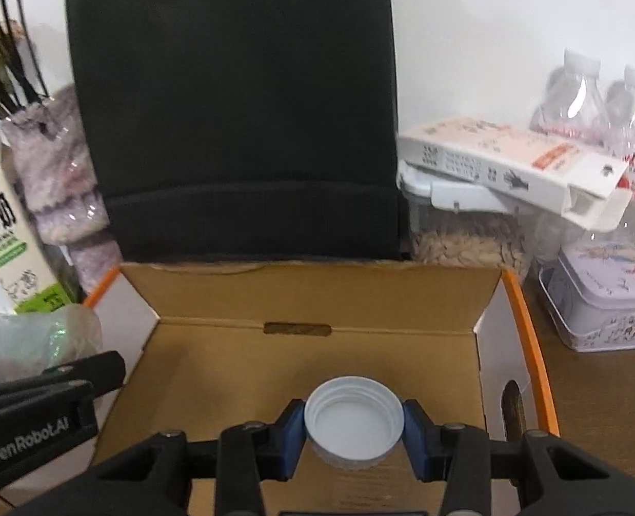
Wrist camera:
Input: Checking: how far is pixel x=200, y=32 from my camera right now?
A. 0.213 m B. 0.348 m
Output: A
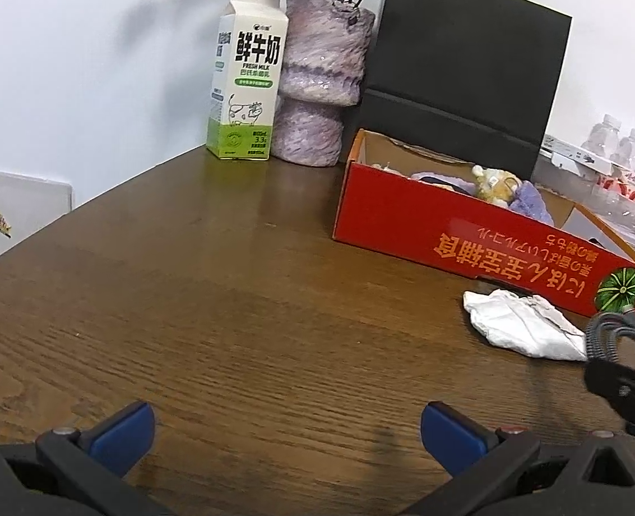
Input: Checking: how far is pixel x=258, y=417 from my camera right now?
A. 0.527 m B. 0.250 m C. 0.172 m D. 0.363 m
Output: C
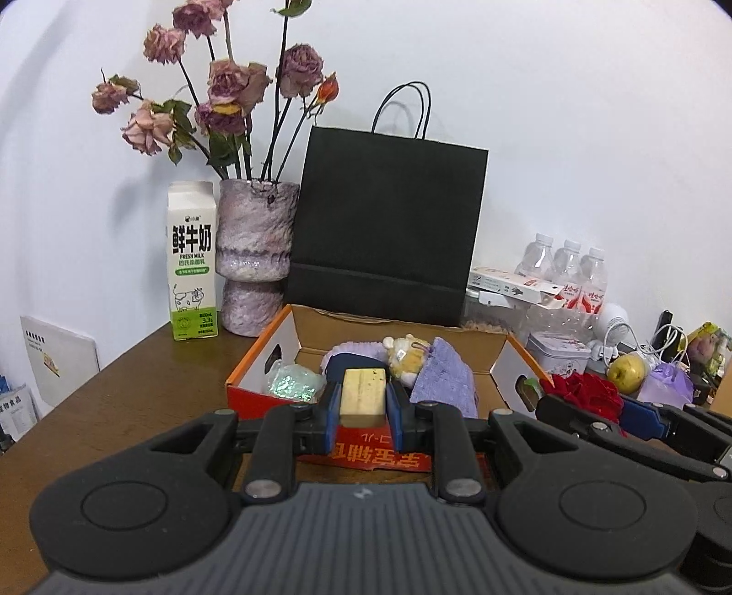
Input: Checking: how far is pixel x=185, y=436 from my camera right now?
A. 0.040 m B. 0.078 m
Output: B
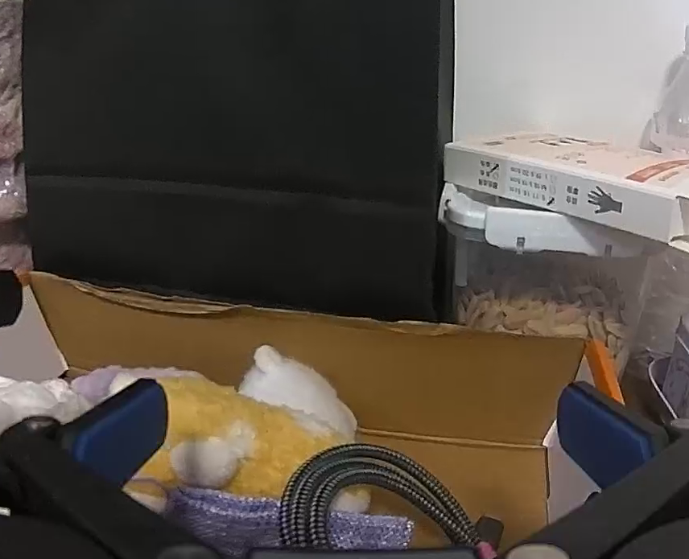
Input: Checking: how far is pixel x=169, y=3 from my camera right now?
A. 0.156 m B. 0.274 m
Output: B
